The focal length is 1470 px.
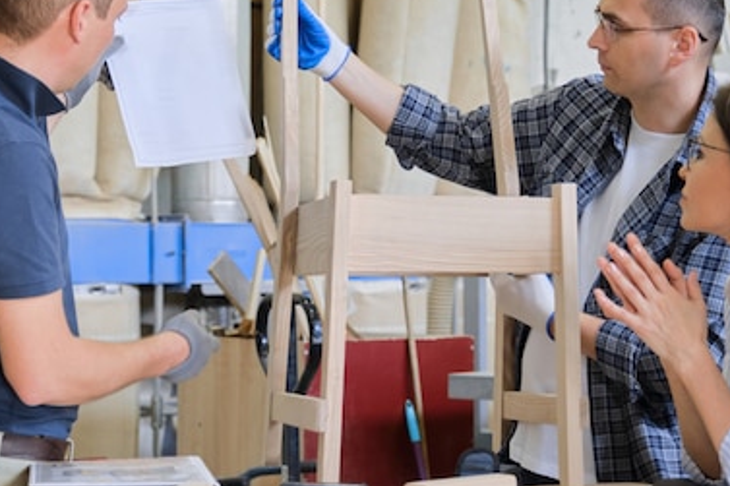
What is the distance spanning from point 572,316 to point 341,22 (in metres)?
3.48

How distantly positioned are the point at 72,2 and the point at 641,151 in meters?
1.08

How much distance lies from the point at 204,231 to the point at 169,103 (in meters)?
2.75

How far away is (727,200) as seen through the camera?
2.02m

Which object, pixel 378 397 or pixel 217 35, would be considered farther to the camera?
pixel 378 397

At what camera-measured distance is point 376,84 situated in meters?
2.73

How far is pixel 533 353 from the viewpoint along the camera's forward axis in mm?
2659

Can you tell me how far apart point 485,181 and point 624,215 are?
0.36 metres

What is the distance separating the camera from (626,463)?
254 centimetres

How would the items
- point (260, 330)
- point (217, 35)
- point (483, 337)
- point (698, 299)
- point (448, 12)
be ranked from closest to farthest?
point (698, 299)
point (217, 35)
point (260, 330)
point (483, 337)
point (448, 12)

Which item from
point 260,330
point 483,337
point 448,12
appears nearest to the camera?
point 260,330

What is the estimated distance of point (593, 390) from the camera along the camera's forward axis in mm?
2552

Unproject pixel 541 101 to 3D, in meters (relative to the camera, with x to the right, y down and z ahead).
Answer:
(0.33, -0.27, 2.77)

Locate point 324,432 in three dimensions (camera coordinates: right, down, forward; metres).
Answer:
(-0.06, 0.29, 2.21)

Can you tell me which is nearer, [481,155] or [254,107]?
[481,155]

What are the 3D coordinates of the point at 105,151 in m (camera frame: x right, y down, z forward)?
(-0.90, -0.32, 5.10)

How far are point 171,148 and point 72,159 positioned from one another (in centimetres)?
252

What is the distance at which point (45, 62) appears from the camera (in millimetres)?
2052

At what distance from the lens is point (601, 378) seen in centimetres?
254

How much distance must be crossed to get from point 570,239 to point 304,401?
49 centimetres

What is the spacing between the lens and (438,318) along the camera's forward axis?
17.6ft

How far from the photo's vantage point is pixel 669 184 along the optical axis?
247cm
